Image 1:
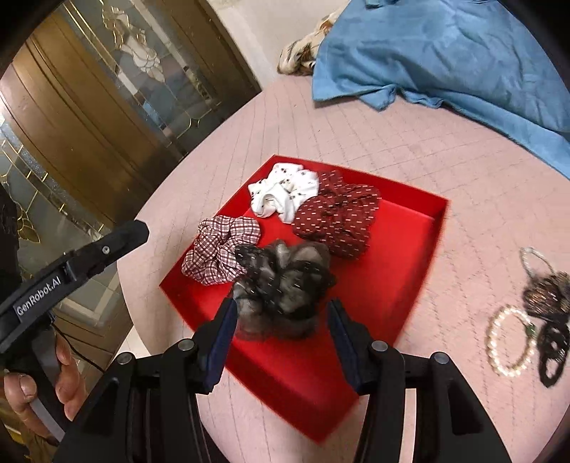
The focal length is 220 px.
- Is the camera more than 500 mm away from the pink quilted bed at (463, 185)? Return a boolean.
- False
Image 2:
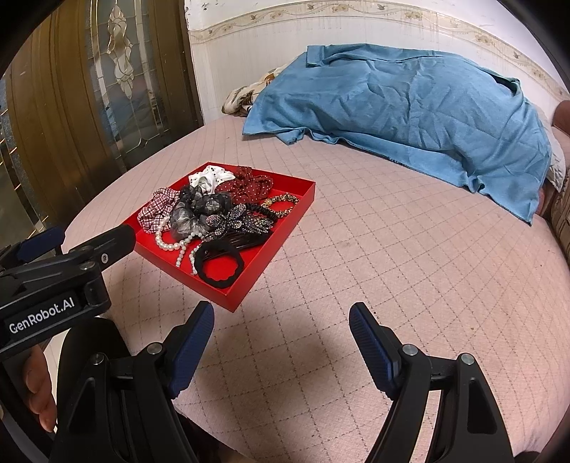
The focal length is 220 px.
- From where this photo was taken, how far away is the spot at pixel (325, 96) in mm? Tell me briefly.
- I'd estimate 511 mm.
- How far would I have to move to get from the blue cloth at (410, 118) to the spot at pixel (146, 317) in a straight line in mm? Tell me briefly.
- About 678 mm, straight-line.
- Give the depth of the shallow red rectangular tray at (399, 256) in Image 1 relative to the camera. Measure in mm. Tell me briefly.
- That's 186 mm.
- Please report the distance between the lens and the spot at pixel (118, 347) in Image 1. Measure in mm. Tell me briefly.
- Around 893 mm.
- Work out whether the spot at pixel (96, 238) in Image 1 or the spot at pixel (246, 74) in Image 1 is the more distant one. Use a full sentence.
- The farther one is the spot at pixel (246, 74) in Image 1.
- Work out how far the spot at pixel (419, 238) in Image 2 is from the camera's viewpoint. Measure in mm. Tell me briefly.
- Around 290 mm.
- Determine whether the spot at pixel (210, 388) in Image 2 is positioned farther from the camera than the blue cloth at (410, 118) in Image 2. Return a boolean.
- False
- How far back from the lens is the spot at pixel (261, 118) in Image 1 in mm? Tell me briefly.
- 484 mm, roughly.
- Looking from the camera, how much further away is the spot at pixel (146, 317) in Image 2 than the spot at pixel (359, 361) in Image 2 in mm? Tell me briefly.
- Roughly 41 mm.
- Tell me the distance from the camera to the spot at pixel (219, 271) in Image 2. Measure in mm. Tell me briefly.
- Its depth is about 255 mm.
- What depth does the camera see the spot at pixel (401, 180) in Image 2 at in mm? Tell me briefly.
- I'd estimate 410 mm.
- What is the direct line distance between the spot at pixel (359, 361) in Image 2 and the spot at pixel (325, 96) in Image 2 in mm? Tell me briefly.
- approx 634 mm
